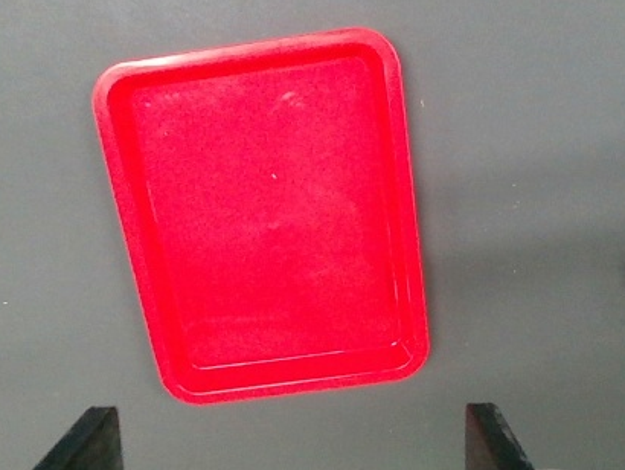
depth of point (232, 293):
582 millimetres
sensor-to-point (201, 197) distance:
553 millimetres
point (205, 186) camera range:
550 millimetres
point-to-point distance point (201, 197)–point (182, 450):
281 millimetres
